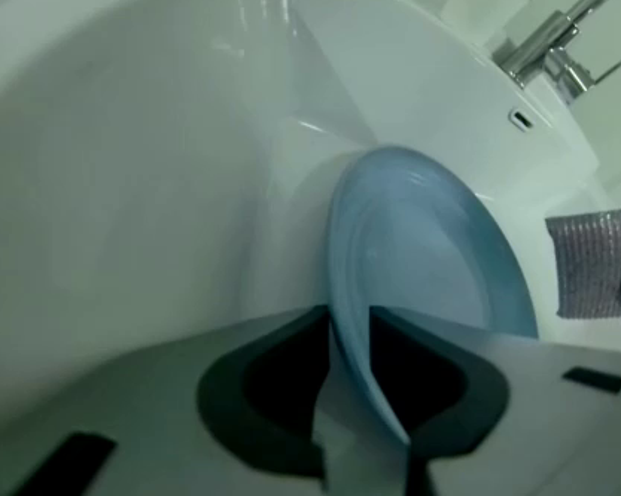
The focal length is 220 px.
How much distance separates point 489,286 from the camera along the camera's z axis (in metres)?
0.18

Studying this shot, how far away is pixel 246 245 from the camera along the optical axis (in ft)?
0.45

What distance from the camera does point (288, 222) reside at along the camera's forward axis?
0.497ft

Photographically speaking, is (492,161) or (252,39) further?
(492,161)

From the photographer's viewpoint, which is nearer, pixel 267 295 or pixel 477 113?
pixel 267 295

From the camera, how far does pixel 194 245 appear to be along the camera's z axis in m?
0.12

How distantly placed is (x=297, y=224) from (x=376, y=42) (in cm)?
15.1

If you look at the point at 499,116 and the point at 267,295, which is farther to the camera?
the point at 499,116

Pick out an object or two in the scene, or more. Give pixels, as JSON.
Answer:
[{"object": "plate", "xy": [426, 256]}]

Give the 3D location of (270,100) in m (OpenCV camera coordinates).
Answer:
(-0.034, -0.108, 0.147)

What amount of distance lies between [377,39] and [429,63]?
0.05 meters

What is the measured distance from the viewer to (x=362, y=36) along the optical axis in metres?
0.12

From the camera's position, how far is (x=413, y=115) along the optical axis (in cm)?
17.1

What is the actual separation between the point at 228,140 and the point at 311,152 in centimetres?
6.7

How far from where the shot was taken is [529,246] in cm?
25.7

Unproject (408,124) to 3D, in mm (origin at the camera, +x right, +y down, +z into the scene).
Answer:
(93, -118, 180)

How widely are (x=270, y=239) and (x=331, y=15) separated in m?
0.16

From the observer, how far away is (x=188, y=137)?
0.402 ft
